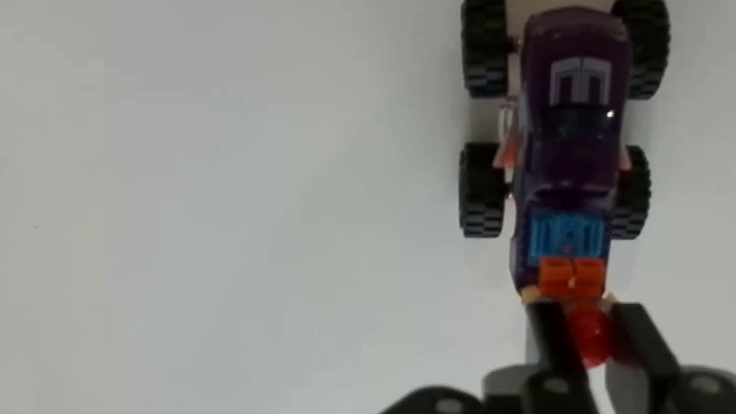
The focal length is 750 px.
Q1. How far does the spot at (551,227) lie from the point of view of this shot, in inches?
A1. The spot at (551,227) sits about 6.9 in away.

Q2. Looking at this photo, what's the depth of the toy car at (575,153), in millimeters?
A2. It's roughly 175 mm from the lens.

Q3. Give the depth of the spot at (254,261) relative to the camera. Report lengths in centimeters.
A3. I'd say 24.0 cm.

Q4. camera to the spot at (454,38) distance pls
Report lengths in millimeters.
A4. That's 218 mm.

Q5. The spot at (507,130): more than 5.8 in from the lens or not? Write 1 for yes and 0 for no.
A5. 1

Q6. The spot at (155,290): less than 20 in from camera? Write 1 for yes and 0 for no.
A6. 1

